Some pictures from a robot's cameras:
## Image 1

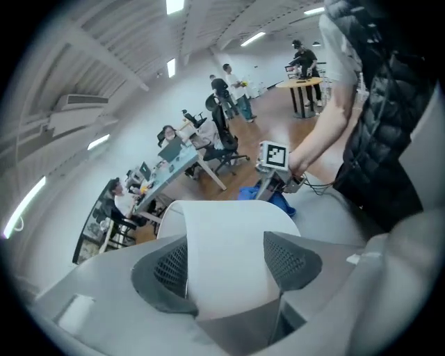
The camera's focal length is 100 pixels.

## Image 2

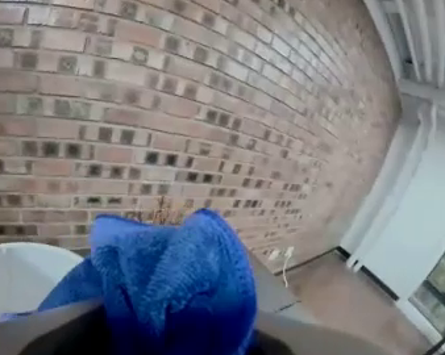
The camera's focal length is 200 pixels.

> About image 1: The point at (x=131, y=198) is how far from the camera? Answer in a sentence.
The point at (x=131, y=198) has a depth from the camera of 1.32 meters.
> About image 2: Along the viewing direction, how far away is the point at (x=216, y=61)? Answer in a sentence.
The distance from the camera to the point at (x=216, y=61) comes out to 0.66 meters.
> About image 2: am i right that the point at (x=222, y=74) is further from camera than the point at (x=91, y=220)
Yes.
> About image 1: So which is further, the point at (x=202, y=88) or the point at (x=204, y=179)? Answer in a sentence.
Of the two, the point at (x=202, y=88) and the point at (x=204, y=179), the farther is the point at (x=202, y=88).
